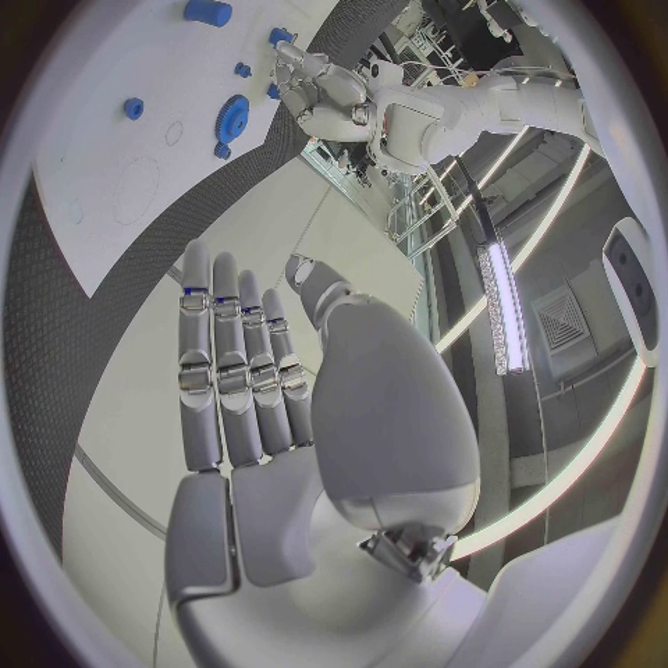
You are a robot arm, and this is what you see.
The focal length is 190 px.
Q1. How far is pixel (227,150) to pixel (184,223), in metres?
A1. 0.125 m

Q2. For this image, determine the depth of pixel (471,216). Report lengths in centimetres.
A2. 232.5 cm

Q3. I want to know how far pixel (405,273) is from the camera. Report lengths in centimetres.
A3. 142.8 cm

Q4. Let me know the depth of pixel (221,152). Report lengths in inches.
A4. 7.9 in

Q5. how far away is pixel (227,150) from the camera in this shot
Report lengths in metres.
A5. 0.206 m

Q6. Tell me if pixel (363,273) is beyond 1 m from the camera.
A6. Yep

